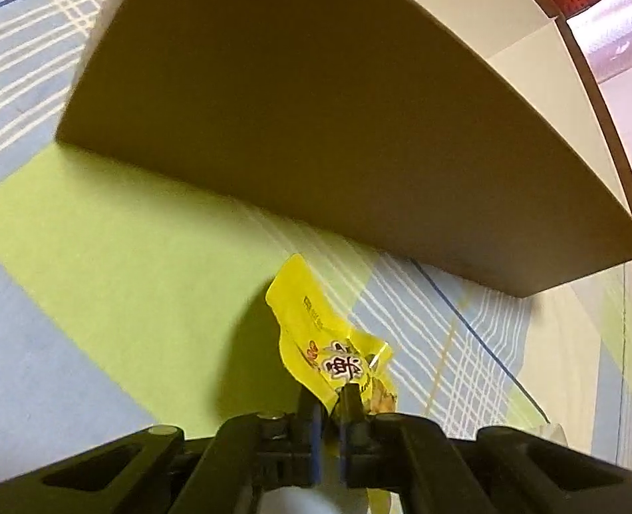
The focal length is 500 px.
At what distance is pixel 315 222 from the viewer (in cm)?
23.1

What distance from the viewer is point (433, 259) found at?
279 millimetres

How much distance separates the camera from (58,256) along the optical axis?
0.482 ft

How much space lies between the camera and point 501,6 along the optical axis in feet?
1.233

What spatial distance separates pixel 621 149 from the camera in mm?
318

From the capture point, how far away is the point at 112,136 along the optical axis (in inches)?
6.36

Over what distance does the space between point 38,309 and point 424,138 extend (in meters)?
0.143

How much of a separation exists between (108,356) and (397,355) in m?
0.145

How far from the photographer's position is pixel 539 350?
355 millimetres

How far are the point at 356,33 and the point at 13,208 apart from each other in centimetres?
12.0

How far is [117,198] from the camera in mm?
170

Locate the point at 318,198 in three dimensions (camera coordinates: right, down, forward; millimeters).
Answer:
(1, -25, 212)

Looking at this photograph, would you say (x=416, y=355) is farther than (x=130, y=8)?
Yes

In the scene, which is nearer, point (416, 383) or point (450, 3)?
point (416, 383)

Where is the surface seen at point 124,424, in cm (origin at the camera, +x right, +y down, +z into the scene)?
(-6.0, 5.2, 14.1)

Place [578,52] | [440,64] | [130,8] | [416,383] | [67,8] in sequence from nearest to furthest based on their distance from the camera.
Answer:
[130,8] < [440,64] < [67,8] < [416,383] < [578,52]

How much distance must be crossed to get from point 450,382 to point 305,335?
0.504 ft

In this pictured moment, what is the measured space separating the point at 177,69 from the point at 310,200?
0.092 metres

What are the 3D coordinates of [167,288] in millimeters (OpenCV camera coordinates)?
(-53, 11, 171)

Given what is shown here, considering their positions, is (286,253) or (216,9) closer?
(216,9)

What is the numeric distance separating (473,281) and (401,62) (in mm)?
205

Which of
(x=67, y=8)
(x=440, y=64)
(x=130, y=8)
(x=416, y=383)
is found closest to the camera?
(x=130, y=8)

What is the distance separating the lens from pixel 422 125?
16.7cm
